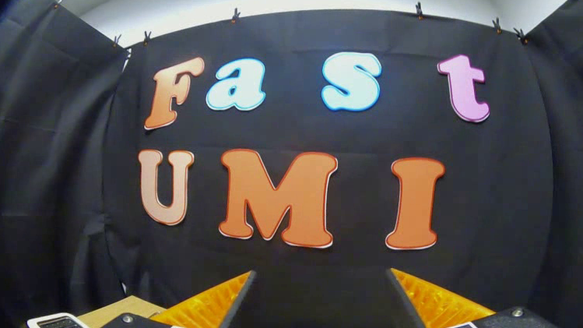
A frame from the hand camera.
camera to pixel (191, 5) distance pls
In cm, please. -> 136.9
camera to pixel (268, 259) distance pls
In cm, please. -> 72.4
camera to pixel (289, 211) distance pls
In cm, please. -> 72.6
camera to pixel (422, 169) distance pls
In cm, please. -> 64.6
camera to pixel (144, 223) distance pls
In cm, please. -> 95.2
